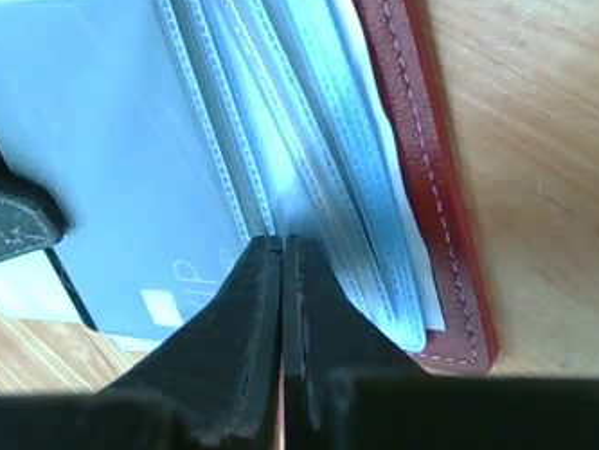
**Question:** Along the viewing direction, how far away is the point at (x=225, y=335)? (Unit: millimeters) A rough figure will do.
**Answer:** 95

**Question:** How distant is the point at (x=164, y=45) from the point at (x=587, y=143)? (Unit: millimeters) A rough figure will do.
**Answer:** 72

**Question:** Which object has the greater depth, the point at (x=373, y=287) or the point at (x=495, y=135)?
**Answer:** point at (x=373, y=287)

